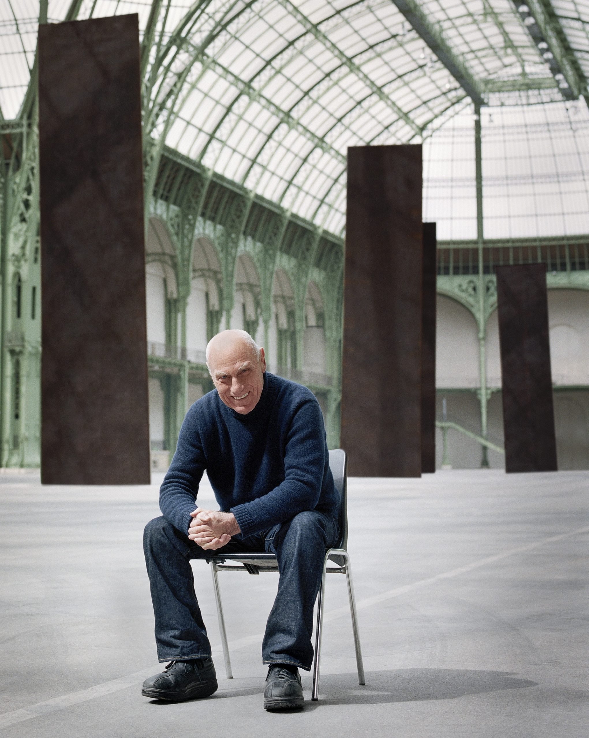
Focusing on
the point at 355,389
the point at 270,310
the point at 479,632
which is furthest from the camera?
the point at 270,310

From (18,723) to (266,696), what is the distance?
2.46 feet

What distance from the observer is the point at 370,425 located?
20969mm

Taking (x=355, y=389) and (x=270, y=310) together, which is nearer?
(x=355, y=389)

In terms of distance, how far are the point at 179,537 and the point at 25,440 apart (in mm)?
28715

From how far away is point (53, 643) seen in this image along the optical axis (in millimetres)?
4238

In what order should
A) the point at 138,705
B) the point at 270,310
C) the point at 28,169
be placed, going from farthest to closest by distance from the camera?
the point at 270,310 > the point at 28,169 > the point at 138,705

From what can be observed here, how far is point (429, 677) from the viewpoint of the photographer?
3607mm

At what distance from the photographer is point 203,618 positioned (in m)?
4.71

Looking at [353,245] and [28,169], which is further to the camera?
[28,169]

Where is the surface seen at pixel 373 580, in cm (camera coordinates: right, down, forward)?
(49, 130, 617)

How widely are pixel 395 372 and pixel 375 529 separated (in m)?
11.1

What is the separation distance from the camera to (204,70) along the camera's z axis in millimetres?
34281

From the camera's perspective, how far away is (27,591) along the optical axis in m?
5.72

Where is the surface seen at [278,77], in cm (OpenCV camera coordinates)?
(-64, -1180, 4072)

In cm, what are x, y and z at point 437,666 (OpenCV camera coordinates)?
(54, 112, 379)

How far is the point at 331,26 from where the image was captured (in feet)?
132

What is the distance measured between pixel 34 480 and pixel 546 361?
1566 cm

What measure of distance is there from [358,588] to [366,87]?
144 ft

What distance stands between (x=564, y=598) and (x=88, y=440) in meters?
11.4

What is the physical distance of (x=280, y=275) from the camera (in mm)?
52625

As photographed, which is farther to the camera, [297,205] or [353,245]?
[297,205]

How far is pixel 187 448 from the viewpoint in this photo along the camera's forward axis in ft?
12.2
